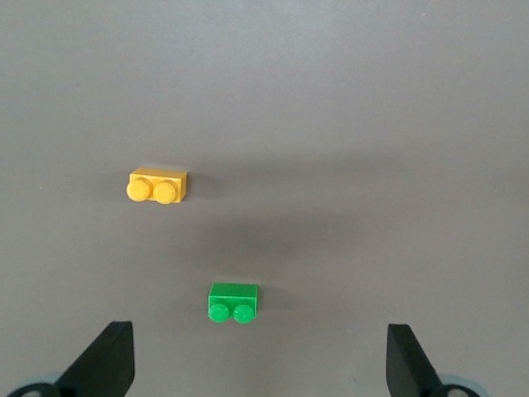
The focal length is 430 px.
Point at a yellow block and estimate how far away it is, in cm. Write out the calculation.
Pixel: (149, 183)
Endpoints: (129, 183), (185, 188)
Size in the image = √((185 - 129)² + (188 - 183)²) = 56 px
Physical size ≈ 6.6 cm
Distance = focal length · physical size / size in the image = 430 · 6.6 / 56 = 50.7 cm
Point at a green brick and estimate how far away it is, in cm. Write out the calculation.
Pixel: (231, 299)
Endpoints: (208, 301), (256, 304)
Size in the image = √((256 - 208)² + (304 - 301)²) = 48 px
Physical size ≈ 6.2 cm
Distance = focal length · physical size / size in the image = 430 · 6.2 / 48 = 55.5 cm
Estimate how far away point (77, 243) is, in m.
0.575
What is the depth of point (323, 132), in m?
0.554
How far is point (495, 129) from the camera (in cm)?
56.2
